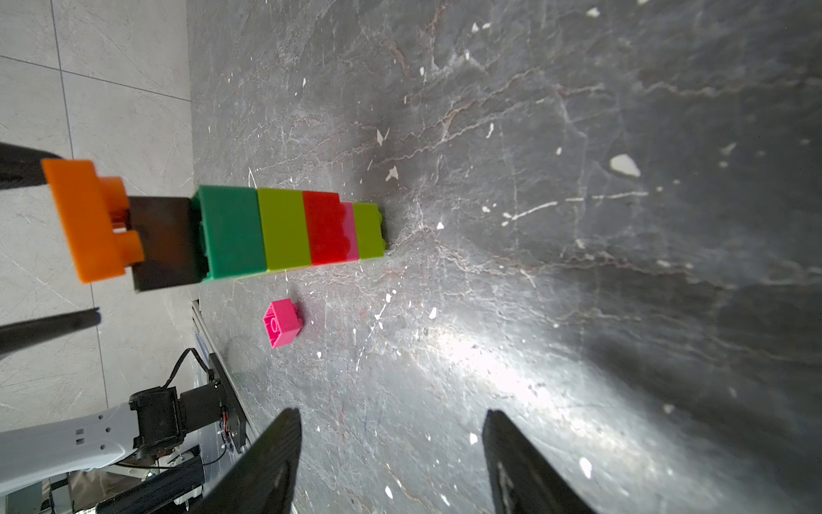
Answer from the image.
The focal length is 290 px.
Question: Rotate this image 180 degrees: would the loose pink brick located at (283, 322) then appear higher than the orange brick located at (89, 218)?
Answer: Yes

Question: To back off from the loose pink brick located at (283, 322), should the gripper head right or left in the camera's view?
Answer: Right

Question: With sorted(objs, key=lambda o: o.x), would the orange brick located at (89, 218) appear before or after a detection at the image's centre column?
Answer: Before

